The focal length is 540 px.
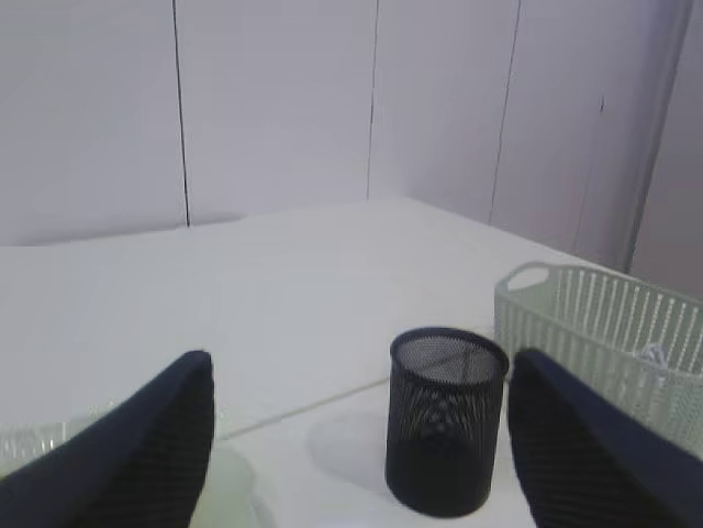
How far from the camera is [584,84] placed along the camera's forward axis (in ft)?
4.55

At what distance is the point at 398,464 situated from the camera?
0.38 m

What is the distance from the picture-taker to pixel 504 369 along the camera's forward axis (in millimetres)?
374

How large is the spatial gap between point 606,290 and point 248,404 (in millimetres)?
387

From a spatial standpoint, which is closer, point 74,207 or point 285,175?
point 74,207

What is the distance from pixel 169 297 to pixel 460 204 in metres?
0.82

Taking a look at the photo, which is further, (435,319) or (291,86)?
(291,86)

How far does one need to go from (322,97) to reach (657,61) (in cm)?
106.4

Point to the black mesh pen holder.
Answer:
(445, 435)

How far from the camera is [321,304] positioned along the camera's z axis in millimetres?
676

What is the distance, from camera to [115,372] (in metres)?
0.51

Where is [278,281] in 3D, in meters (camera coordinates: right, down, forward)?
(-0.100, 0.048, 0.737)

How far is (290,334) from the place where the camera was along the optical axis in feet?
1.96

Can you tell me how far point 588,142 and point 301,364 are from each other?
1.23 m

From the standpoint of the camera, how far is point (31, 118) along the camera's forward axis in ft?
2.56

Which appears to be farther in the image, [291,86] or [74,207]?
[291,86]

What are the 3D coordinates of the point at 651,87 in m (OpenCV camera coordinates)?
(0.850, -0.449, 1.546)

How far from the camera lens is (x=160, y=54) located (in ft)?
2.74
